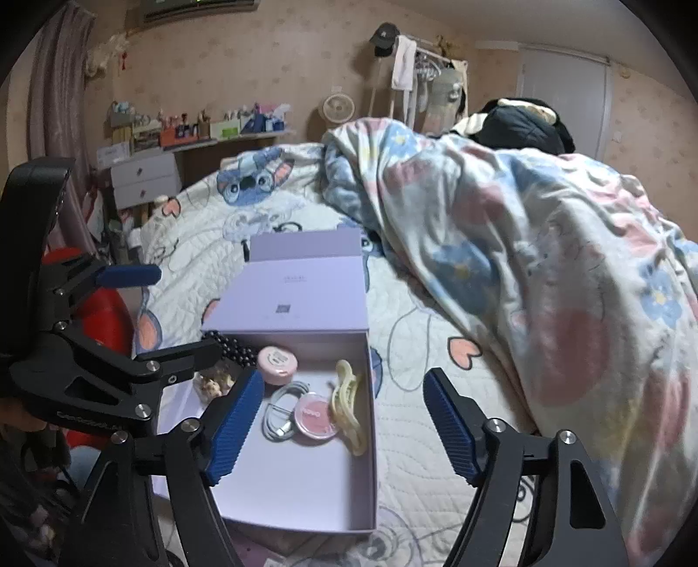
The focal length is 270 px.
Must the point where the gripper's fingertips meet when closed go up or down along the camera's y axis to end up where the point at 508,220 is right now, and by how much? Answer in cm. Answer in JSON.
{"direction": "up", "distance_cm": 15.6}

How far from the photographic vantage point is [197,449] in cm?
6.5

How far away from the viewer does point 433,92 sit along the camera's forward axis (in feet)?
4.403

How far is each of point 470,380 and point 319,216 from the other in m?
0.509

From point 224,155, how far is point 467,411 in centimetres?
188.6

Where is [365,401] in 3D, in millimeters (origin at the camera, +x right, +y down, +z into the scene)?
(24, 116, 287)

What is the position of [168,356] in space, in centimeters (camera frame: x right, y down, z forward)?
(-8.7, 2.9, 11.0)

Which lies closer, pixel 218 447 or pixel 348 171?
pixel 218 447

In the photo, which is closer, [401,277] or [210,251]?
[401,277]

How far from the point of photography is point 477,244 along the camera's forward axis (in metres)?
0.394

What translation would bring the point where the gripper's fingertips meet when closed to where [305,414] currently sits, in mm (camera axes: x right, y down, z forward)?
(-43, 89, 140)

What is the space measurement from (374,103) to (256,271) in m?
1.787

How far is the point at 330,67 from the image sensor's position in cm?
141.5

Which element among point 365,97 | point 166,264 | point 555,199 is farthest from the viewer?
point 365,97

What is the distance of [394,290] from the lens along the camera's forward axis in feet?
1.506

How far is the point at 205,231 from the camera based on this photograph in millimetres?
568

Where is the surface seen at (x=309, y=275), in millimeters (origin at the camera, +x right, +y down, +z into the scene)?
(-56, -37, 436)

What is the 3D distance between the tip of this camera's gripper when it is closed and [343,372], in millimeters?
183

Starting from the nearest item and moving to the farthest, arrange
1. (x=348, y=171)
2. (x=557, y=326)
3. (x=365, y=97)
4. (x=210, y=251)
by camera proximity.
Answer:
(x=557, y=326) < (x=210, y=251) < (x=348, y=171) < (x=365, y=97)

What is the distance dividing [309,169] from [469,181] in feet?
1.725

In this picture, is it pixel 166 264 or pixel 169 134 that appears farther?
pixel 169 134

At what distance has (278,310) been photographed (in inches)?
13.82

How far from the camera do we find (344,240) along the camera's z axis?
1.660 ft

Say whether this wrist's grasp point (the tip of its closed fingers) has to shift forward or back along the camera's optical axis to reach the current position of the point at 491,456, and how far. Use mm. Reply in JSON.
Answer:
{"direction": "back", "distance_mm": 68}

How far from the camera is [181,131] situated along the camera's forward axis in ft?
4.048

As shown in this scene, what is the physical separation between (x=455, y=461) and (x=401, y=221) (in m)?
0.489

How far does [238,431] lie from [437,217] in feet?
1.554
